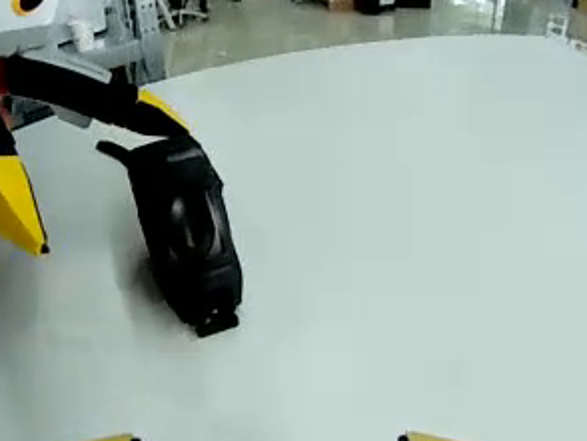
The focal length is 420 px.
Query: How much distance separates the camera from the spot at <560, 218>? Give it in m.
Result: 0.300
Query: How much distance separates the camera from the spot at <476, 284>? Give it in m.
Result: 0.249
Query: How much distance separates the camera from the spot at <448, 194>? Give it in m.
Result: 0.324
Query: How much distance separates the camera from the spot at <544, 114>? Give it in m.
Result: 0.464
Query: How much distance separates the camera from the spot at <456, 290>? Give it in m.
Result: 0.246
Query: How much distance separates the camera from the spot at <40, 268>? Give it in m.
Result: 0.265
